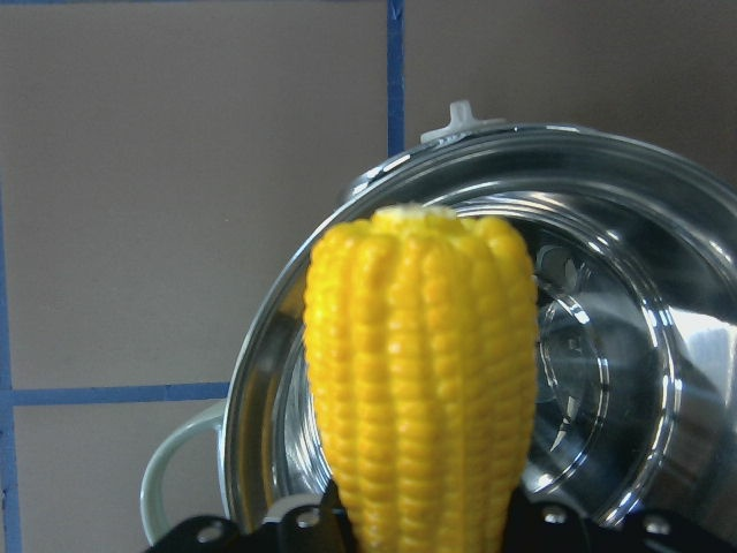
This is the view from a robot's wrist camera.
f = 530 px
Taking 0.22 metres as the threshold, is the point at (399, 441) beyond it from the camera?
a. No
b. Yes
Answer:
a.
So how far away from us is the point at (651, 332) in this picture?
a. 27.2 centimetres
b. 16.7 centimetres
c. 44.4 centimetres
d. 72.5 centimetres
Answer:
a.
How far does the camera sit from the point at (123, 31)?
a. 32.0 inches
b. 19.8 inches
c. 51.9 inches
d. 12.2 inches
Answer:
d.
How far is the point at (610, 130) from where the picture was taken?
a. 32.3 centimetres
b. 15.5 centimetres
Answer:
a.
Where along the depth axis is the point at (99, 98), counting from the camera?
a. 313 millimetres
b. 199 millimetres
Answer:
a.
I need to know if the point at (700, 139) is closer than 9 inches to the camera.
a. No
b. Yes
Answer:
a.
